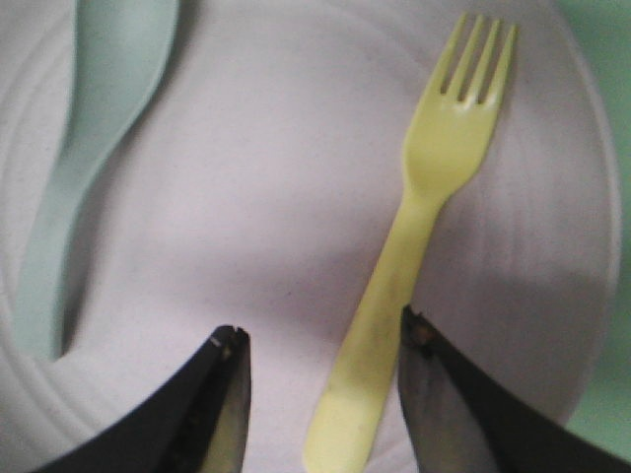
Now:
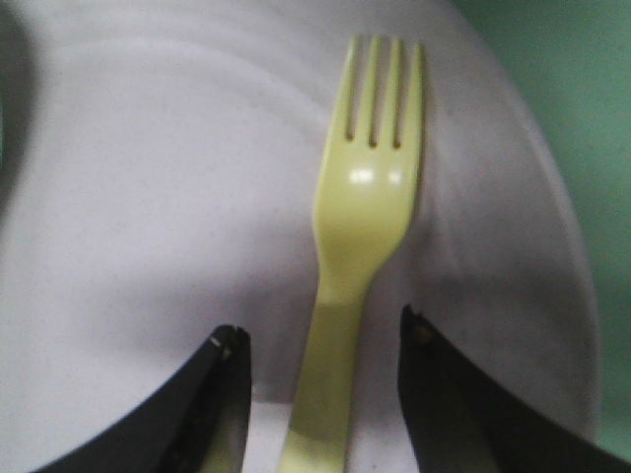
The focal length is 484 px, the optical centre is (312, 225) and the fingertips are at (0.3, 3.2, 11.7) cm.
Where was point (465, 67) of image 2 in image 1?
[549, 46]
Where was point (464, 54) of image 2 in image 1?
[550, 37]
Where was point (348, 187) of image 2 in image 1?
[434, 130]
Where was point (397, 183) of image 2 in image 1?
[475, 131]
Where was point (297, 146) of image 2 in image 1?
[398, 95]
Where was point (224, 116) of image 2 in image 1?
[343, 64]
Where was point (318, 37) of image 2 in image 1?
[433, 12]
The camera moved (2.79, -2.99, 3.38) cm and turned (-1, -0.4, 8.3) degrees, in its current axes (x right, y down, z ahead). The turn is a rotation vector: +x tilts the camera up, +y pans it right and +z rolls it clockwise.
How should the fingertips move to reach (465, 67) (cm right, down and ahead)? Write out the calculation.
Same point in image 1: (549, 46)
Lens distortion: small
With the camera's turn undone = (549, 46) rotated by (1, 0.4, -8.3) degrees = (526, 3)
Parallax in y = 3 - 67 = -64 px
Pixels from centre = 3 - 225 = -222 px
Depth = (focal length * move down - pixels from centre * move ahead) / parallax = (484 * (-2.99) - (-222) * 3.38) / (-64) = (-1447.16 - (-750.36)) / (-64) = -696.8 / (-64) = 10.9 cm
Right of the camera = (x - centre x) * depth / focal length = (465 - 312) * 10.9 / 484 = 3.4 cm
Down from the camera = (y - centre y) * depth / focal length = (67 - 225) * 10.9 / 484 = -3.6 cm
From the fingertips = (right, down, depth) - fingertips = (3.4, -3.6, 10.9) - (0.3, 3.2, 11.7) = (3.1, -6.8, -0.8) cm
Between the fingers? no
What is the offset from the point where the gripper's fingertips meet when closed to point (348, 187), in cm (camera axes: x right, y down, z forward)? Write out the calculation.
Same point in image 1: (434, 130)
Lens distortion: small
With the camera's turn undone = (434, 130) rotated by (1, 0.4, -8.3) degrees = (422, 104)
Parallax in y = 104 - 187 = -83 px
Pixels from centre = 104 - 225 = -121 px
Depth = (focal length * move down - pixels from centre * move ahead) / parallax = (484 * (-2.99) - (-121) * 3.38) / (-83) = (-1447.16 - (-408.98)) / (-83) = -1038.18 / (-83) = 12.5 cm
Right of the camera = (x - centre x) * depth / focal length = (348 - 312) * 12.5 / 484 = 0.9 cm
Down from the camera = (y - centre y) * depth / focal length = (187 - 225) * 12.5 / 484 = -1.0 cm
From the fingertips = (right, down, depth) - fingertips = (0.9, -1.0, 12.5) - (0.3, 3.2, 11.7) = (0.6, -4.2, 0.8) cm
Between the fingers? no
